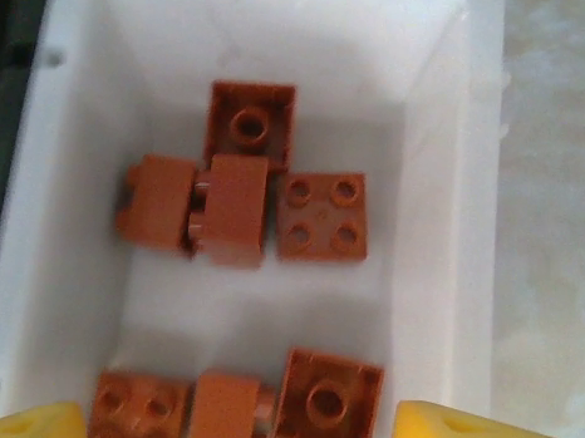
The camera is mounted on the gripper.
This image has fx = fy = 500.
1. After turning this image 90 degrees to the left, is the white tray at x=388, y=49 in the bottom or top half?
top
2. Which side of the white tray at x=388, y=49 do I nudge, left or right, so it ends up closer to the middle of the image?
right
